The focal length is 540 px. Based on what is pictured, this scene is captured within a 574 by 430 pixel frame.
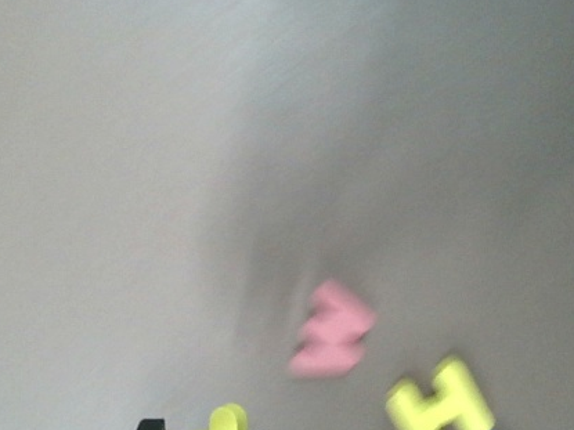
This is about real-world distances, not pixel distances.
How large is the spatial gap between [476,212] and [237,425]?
12.8cm

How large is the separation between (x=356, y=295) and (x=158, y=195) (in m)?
0.09

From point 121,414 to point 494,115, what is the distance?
19.2 centimetres

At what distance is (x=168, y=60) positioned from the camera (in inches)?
8.45

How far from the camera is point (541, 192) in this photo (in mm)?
214

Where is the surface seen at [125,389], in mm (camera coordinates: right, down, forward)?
(-68, 74, 216)

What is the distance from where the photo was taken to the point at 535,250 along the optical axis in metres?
0.21

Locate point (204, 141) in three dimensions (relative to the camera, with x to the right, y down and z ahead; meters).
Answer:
(-0.033, -0.029, 0.215)

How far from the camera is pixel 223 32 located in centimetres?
21.5

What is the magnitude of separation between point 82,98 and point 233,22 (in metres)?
0.07

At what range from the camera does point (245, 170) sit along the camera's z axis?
215mm

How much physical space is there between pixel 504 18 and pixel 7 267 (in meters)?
0.22

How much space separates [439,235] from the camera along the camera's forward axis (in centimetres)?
21.5

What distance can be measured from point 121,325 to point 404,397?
0.12 metres

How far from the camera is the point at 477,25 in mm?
214

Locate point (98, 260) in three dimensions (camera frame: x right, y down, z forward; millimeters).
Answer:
(-78, 19, 216)

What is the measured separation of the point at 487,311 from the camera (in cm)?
21.5

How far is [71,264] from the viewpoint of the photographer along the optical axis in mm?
216
